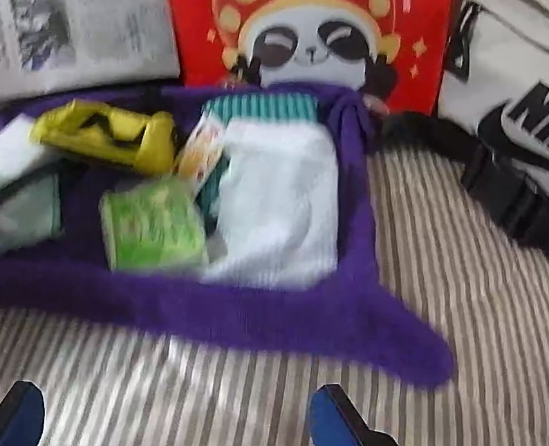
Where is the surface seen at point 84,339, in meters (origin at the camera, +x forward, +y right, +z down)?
(0.217, -0.107, 0.065)

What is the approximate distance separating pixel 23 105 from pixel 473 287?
0.417 m

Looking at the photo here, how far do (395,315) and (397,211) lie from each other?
118 mm

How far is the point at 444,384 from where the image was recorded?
0.201m

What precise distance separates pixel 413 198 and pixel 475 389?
0.491 feet

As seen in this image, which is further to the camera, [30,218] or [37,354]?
[30,218]

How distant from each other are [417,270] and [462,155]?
0.134 m

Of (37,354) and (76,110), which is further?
(76,110)

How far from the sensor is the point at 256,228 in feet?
0.778

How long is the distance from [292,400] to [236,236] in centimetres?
9.7

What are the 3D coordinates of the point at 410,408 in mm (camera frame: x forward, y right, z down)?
(192, 72, 89)

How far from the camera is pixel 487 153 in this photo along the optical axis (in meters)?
0.291

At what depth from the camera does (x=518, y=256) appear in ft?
0.888

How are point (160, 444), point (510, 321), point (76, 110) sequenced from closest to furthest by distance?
point (160, 444) → point (510, 321) → point (76, 110)

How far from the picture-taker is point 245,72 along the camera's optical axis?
1.151 feet

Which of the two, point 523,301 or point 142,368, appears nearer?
point 142,368

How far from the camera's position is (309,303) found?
0.649 feet

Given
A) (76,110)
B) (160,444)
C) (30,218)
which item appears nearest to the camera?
(160,444)

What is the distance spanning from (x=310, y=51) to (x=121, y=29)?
0.163 metres

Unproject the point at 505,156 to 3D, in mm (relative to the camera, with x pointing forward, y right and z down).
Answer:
(285, 176, -53)

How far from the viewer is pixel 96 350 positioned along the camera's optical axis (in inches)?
8.35

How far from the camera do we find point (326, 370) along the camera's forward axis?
20.6 cm

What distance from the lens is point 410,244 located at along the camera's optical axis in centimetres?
27.4
